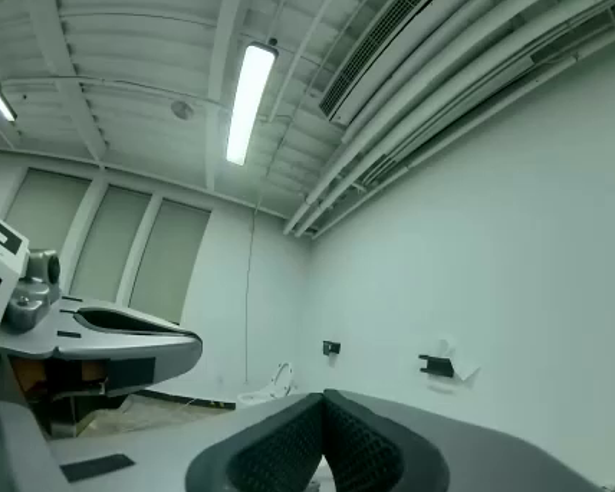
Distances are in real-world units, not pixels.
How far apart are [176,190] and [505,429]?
3794 mm

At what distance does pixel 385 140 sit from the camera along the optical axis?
1476mm

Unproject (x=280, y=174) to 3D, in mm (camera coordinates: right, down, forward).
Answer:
(-309, -823, 2528)

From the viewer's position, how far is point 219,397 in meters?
2.18

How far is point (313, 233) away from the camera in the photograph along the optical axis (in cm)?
310.0

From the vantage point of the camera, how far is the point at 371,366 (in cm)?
137.2

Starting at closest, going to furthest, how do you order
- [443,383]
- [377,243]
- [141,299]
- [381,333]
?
[443,383] < [381,333] < [377,243] < [141,299]

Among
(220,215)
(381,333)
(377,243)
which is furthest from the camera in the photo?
(220,215)

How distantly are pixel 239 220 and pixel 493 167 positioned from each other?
2810 millimetres

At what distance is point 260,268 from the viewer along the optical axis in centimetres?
290.2

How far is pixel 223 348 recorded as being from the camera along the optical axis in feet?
7.93

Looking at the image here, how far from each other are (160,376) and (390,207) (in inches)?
73.79

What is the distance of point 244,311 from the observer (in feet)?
8.71

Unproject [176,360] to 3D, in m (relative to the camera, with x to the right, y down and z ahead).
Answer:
(-0.088, 0.071, 0.120)

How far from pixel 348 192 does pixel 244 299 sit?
1.84 m

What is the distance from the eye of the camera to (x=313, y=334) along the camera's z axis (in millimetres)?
2357

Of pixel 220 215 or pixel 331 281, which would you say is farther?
pixel 220 215

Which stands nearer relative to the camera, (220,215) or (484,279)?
(484,279)

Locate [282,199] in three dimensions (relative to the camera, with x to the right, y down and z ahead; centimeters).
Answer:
(-33.6, -62.5, 293.9)

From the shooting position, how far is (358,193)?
2.21 m

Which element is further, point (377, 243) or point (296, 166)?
point (296, 166)

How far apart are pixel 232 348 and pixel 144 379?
9.061 ft

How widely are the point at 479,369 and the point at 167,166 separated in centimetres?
348.0
